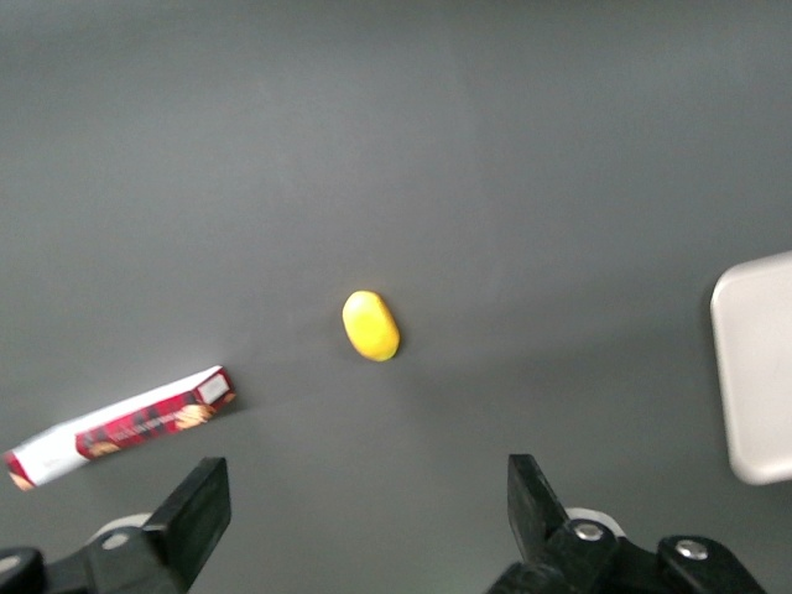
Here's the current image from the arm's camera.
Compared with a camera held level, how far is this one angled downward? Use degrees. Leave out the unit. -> 79
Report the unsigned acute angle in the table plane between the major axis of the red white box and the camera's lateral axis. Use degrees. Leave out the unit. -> 23
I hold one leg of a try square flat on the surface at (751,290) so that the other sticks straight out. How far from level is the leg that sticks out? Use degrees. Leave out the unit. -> 89
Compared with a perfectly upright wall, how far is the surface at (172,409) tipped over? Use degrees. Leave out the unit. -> 88
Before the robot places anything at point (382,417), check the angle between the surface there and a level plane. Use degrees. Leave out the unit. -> 0
